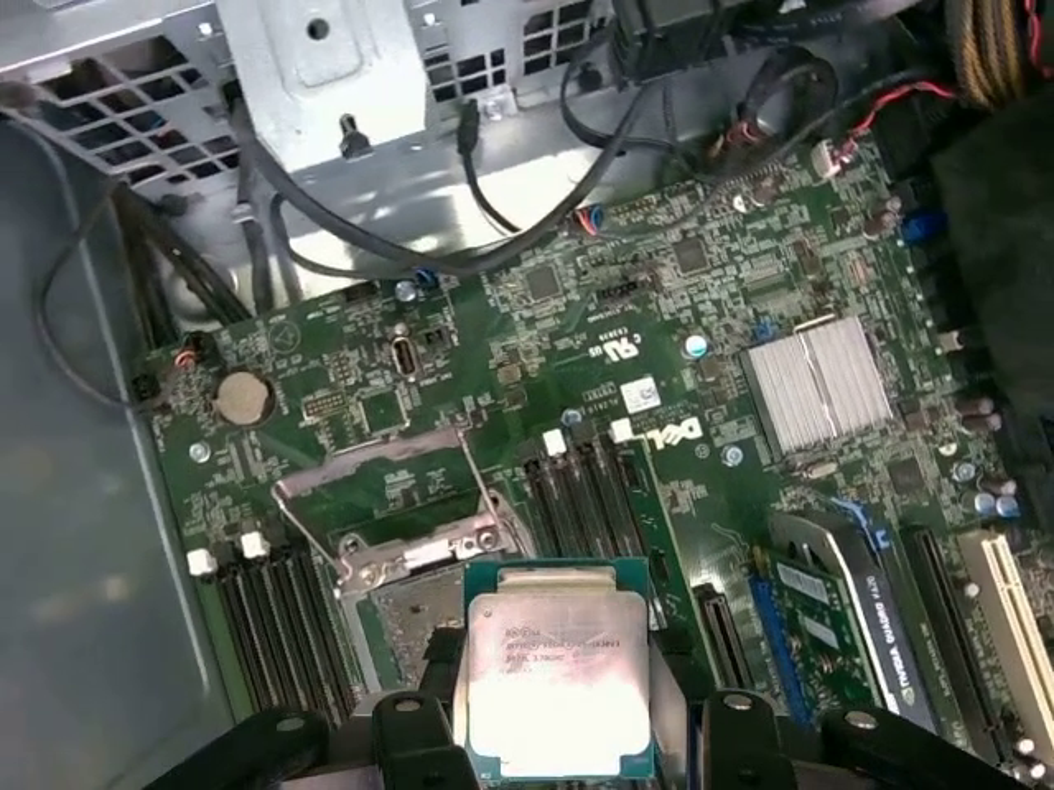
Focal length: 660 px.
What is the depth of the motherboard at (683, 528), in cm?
25.2
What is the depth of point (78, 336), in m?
0.231
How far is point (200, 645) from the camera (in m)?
0.241
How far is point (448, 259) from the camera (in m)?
0.256
